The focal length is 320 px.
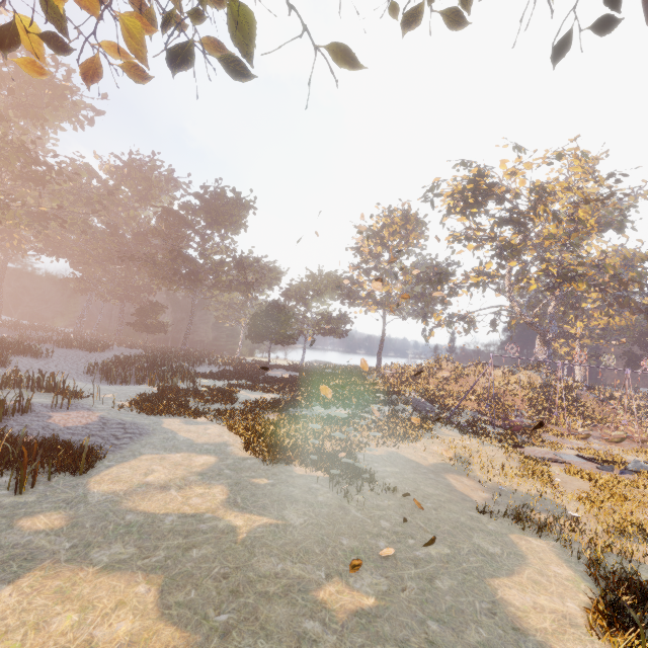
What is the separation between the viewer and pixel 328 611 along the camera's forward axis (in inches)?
218

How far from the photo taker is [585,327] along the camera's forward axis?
211ft

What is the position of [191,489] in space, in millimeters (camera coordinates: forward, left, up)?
(9055, 3693, -4626)

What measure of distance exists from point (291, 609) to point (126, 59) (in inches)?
444

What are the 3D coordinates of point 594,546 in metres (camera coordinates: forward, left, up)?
(8.72, -7.29, -5.98)

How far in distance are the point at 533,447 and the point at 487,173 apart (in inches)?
916

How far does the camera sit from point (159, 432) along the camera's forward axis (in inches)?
527

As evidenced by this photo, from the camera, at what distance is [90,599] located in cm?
518

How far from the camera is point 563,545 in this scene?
888cm

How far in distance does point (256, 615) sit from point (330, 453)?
24.0 feet

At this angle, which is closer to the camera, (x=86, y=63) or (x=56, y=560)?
(x=86, y=63)

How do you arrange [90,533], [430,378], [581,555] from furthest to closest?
[430,378], [581,555], [90,533]

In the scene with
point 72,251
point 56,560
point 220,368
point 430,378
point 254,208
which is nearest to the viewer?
point 56,560

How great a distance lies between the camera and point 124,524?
7160 mm

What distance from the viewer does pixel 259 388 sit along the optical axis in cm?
2541

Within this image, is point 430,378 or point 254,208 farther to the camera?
point 254,208

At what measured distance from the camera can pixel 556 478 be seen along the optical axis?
1455 cm

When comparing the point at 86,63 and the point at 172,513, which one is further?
the point at 172,513

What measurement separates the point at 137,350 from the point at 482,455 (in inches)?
1913

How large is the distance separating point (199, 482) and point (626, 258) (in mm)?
42718

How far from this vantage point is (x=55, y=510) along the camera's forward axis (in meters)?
7.38

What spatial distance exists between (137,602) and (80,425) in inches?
413

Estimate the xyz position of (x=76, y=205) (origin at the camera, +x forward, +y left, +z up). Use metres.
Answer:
(42.47, 32.45, 15.59)
